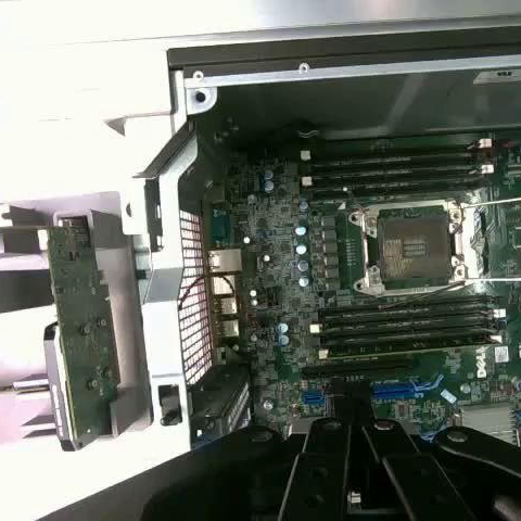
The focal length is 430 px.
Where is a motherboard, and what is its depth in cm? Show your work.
Pixel: (414, 266)
Edges: (391, 139), (403, 420)
Apparent size = sqrt((403 - 391)**2 + (420 - 139)**2) = 281 px
Physical size ~ 23.3 cm
Distance = focal length * physical size / apparent size = 430 * 23.3 / 281 = 35.7 cm
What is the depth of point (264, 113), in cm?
26.6
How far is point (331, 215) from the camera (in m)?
0.35
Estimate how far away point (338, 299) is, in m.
0.35
